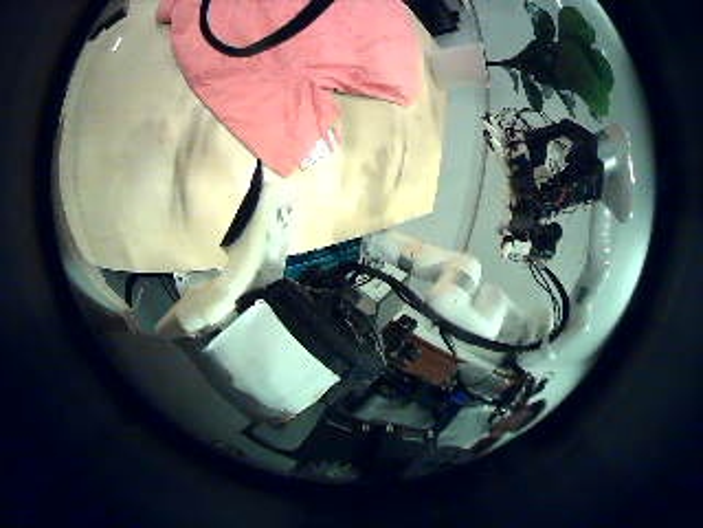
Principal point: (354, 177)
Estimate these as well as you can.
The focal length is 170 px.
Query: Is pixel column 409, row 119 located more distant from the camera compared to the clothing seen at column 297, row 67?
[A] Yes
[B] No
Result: [A]
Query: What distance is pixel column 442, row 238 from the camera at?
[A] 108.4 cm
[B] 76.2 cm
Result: [A]
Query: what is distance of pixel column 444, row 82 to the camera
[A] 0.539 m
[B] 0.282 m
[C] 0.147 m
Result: [A]
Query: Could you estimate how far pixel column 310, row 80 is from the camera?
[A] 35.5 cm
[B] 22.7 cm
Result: [B]
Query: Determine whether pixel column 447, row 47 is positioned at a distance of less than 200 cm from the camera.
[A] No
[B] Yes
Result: [B]
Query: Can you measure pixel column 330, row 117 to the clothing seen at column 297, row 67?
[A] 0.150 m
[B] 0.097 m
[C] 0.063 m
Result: [B]
